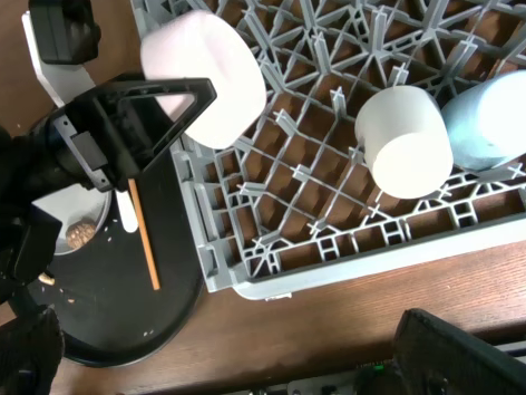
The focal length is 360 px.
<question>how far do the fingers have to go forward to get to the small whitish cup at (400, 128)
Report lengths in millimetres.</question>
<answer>201 millimeters.</answer>
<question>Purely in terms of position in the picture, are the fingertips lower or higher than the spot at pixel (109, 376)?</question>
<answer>Higher.</answer>
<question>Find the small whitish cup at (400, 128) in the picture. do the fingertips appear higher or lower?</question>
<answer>Lower.</answer>
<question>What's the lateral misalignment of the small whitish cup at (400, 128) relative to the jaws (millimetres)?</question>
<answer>130 millimeters right.</answer>
